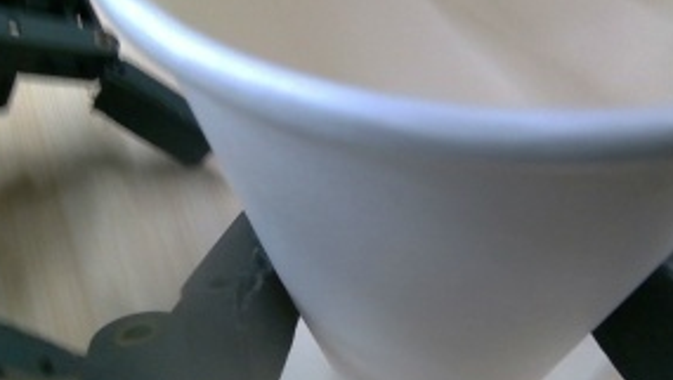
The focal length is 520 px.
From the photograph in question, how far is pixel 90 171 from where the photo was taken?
8.08 inches

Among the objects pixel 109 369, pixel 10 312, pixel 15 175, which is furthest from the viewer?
pixel 15 175

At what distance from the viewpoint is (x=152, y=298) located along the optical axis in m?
0.17

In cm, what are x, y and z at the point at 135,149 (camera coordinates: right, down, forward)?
(-7.7, -1.6, 21.0)

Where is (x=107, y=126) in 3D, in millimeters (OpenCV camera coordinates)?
(-92, -26, 220)

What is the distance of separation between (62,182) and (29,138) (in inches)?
1.32

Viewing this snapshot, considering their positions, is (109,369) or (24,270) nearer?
(109,369)

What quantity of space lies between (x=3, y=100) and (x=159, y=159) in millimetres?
52

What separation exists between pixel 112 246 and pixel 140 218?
1.3cm

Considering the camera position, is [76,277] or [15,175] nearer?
[76,277]

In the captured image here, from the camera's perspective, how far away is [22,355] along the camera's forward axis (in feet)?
0.41

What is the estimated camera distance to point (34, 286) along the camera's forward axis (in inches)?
6.88

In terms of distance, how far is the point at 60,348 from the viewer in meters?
0.13

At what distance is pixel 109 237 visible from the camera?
18.5 cm

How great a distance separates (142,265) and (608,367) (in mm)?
146

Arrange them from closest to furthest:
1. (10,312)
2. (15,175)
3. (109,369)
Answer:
(109,369) → (10,312) → (15,175)

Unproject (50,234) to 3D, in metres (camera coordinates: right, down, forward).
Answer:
(-0.098, 0.016, 0.188)

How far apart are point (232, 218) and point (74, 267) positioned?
0.05 metres

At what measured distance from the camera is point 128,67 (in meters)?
0.18

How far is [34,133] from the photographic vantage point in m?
0.22

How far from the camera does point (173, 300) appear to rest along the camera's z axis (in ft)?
0.54

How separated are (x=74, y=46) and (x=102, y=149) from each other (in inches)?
2.27
